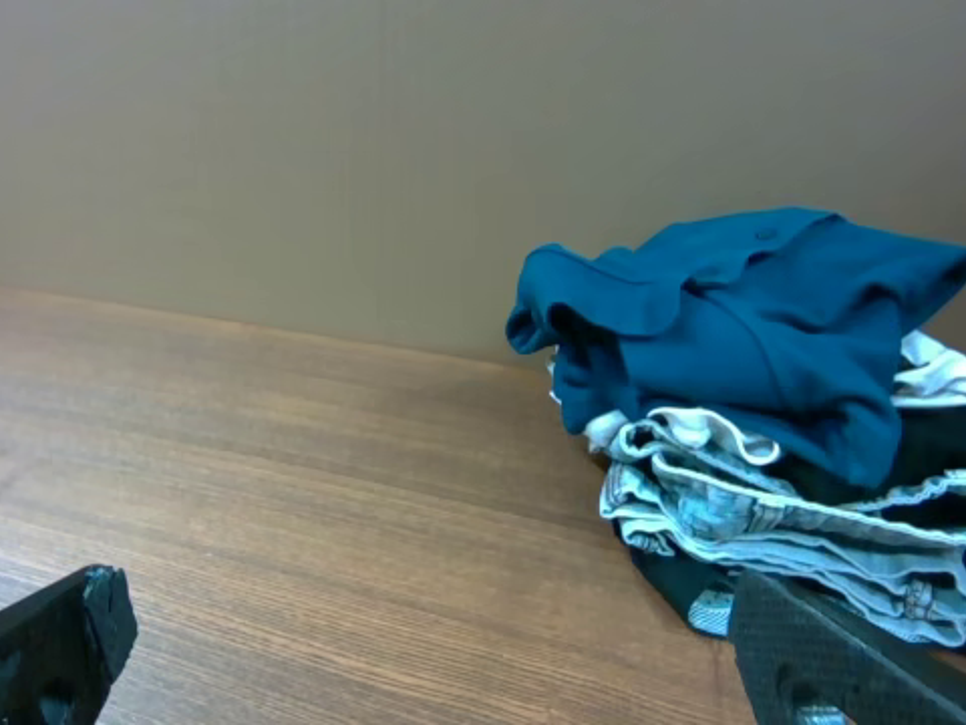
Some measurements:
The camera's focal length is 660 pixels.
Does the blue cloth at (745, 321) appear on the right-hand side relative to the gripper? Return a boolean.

true

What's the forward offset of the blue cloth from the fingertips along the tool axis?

26.4cm forward.

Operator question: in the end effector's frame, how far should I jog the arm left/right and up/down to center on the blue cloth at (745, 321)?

17.0cm right, 5.8cm down.

